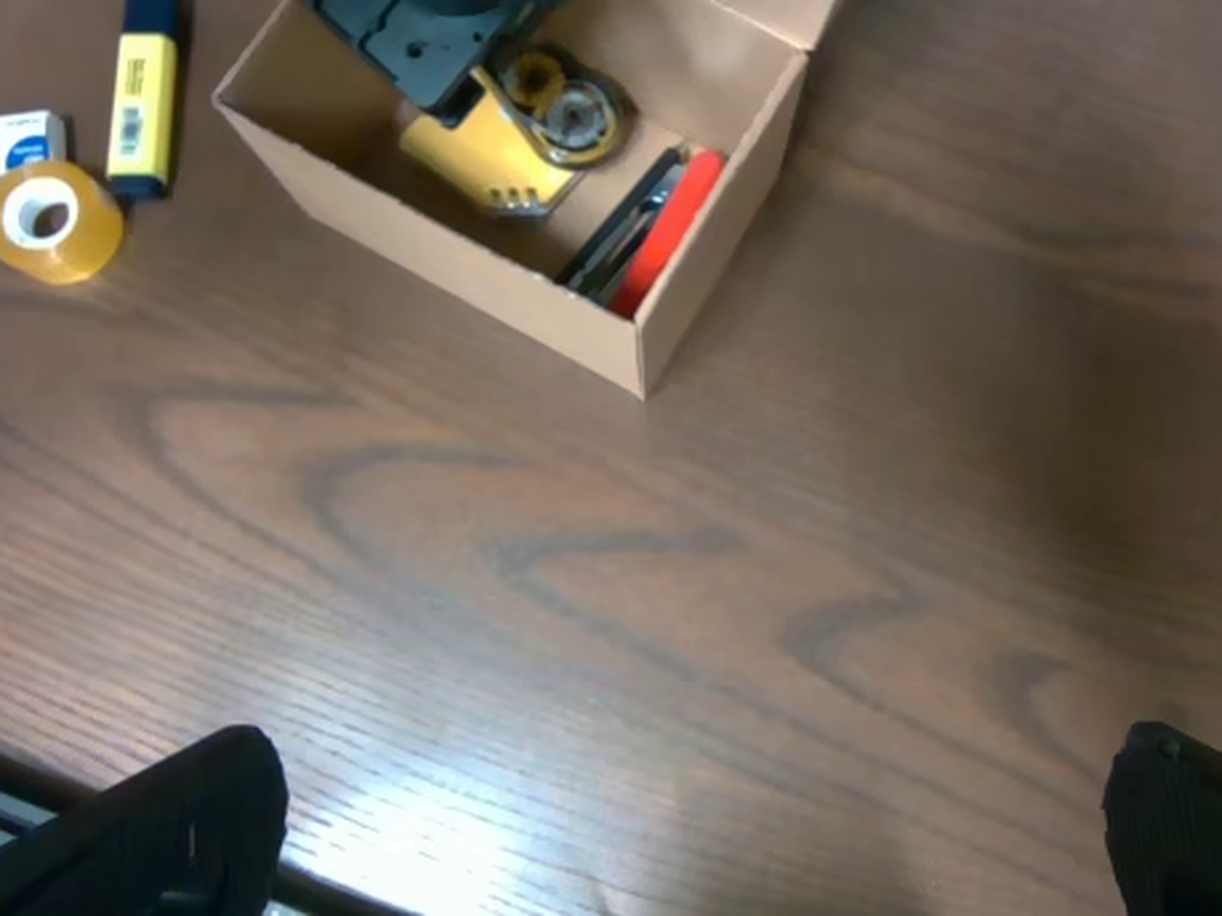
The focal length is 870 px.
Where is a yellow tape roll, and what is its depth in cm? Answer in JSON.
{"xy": [46, 214], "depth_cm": 40.5}
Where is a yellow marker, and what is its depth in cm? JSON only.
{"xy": [142, 123], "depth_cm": 41.3}
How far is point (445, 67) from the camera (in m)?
0.288
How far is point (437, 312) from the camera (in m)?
0.416
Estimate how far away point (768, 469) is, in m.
0.407
